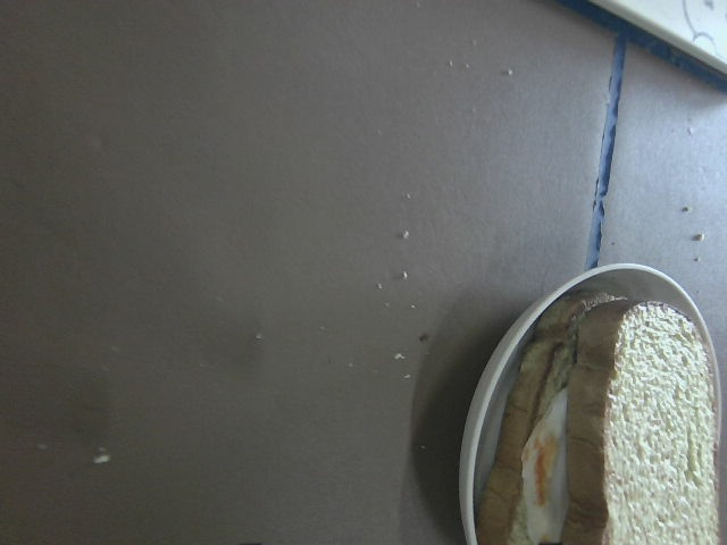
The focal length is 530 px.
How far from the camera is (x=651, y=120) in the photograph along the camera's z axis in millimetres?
322

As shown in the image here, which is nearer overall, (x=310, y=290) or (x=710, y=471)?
(x=310, y=290)

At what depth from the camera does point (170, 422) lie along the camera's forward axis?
197 mm

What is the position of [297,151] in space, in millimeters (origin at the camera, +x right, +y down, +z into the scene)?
(-27, -51, 216)

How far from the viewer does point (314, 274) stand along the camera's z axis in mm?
222

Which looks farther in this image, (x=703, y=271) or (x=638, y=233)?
(x=703, y=271)

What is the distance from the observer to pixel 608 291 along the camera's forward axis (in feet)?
0.93

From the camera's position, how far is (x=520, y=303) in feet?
0.91

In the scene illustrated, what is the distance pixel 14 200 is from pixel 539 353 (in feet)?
0.74

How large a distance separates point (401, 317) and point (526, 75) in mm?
142

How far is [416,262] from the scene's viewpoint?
0.25 metres

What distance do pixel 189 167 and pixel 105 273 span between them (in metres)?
0.05

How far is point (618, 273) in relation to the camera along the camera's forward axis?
10.88 inches

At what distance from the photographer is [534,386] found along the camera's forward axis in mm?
253

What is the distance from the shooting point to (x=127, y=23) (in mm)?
185

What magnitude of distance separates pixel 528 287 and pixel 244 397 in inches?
6.18

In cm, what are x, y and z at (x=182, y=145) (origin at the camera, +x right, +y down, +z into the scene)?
(-6.7, -4.8, 19.5)

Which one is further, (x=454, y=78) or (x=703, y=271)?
(x=703, y=271)

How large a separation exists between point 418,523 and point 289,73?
0.695 ft

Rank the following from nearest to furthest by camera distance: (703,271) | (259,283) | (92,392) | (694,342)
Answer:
(92,392) → (259,283) → (694,342) → (703,271)

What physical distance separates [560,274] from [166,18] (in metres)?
0.23

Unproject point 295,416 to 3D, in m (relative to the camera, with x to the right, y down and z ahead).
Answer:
(-0.028, 0.059, 0.220)

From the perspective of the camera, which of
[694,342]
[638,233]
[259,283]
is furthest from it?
[638,233]
